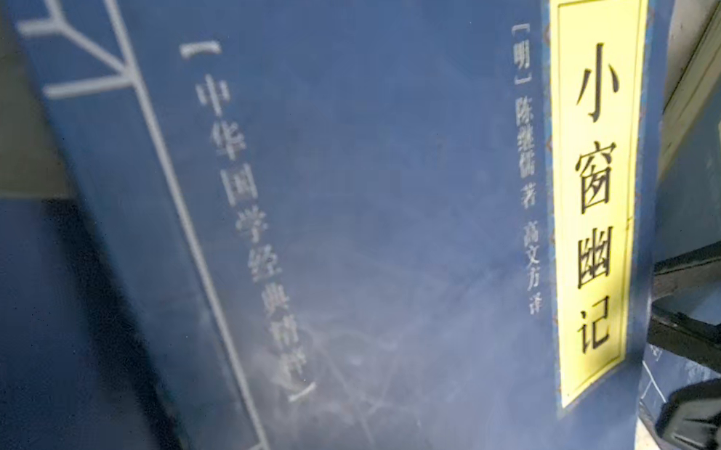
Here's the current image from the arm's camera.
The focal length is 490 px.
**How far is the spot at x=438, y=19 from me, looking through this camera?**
8.5 centimetres

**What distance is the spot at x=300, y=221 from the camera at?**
7.5 centimetres

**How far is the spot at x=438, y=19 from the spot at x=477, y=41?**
0.9 centimetres

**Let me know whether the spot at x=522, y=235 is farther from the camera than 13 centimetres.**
no

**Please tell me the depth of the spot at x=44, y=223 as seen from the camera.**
6.6 centimetres

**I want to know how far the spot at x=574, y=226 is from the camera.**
11.2 centimetres

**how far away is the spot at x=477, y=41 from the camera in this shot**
9.0 centimetres

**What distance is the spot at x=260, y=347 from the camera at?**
7.2 centimetres

